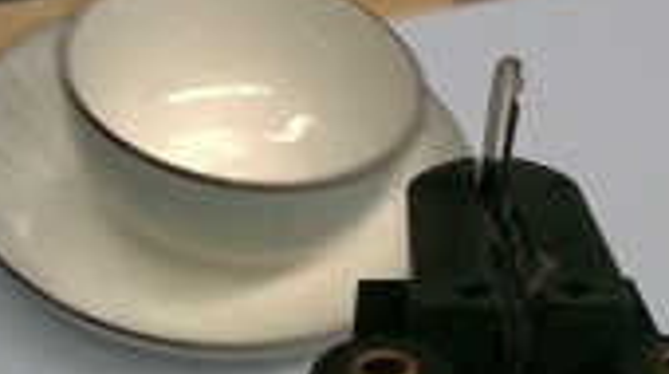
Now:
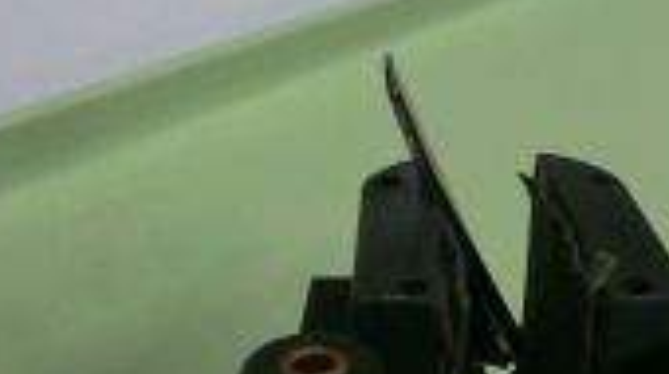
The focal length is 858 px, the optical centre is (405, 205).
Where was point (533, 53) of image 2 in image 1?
out of view
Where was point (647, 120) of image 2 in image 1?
out of view
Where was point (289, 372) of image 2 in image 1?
on the gripper
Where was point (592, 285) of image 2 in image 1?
on the gripper
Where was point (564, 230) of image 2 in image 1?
on the gripper
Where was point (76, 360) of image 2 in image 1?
out of view
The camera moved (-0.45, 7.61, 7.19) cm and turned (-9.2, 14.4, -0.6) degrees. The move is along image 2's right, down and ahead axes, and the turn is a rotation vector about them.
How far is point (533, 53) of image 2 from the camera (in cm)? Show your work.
In image 1: out of view, so can't triangulate
Depth ≈ 25.4 cm
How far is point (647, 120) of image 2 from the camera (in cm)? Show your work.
In image 1: out of view, so can't triangulate
Depth ≈ 26.0 cm
